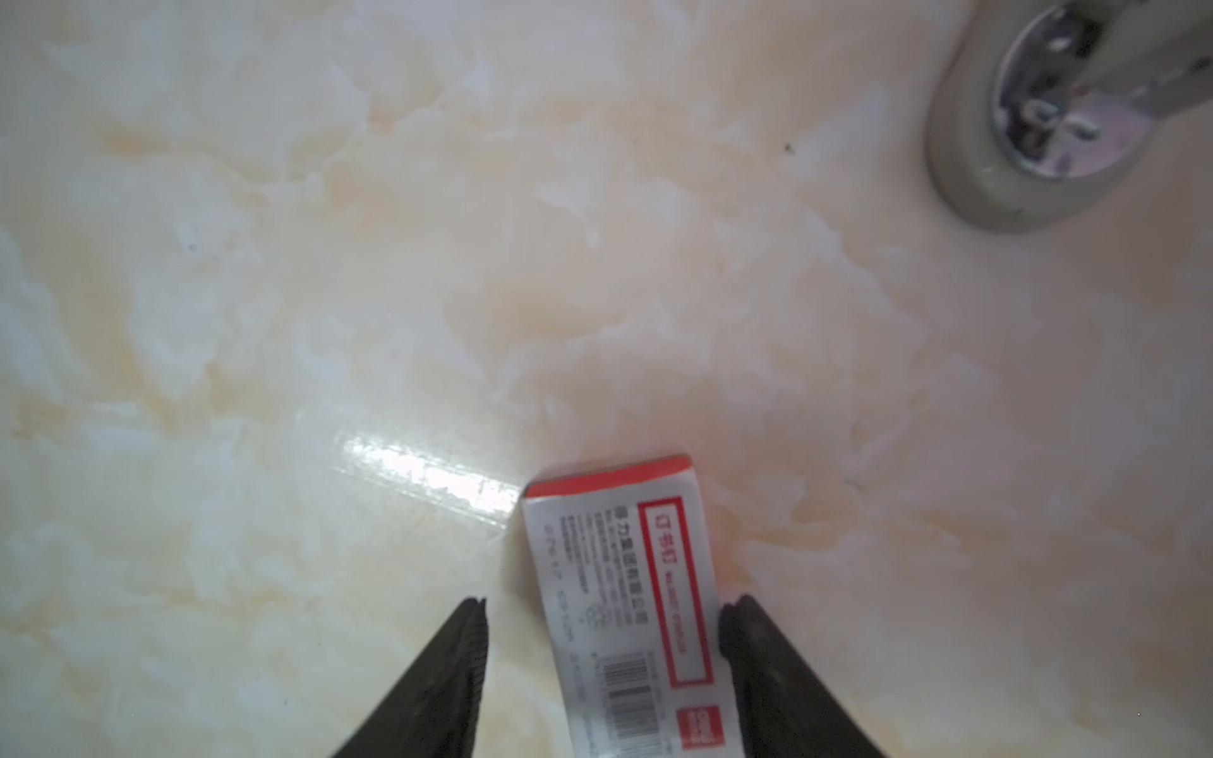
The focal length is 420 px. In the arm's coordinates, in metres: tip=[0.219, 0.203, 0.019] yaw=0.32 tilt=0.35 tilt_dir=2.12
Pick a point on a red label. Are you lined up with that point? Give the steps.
Red label: pixel (678, 594)
Spot straight below the gripper: (599, 616)
Gap right in the picture ≈ 0.018 m
Gap up in the picture ≈ 0.006 m
Picture right, in the arm's axes = (cos(yaw), sin(yaw)) = (cos(0.32), sin(0.32)) = (0.949, 0.315)
Picture up, in the arm's axes = (-sin(yaw), cos(yaw)) = (-0.315, 0.949)
Move = gap right × picture right + gap up × picture up = 0.018 × (0.949, 0.315) + 0.006 × (-0.315, 0.949) = (0.015, 0.011) m
Target = tip + move = (0.219, 0.203) + (0.015, 0.011) = (0.234, 0.214) m
Length of the move = √(0.015² + 0.011²) = 0.019 m
Lined up (within 0.02 m)? 0.019 < 0.02, so yes
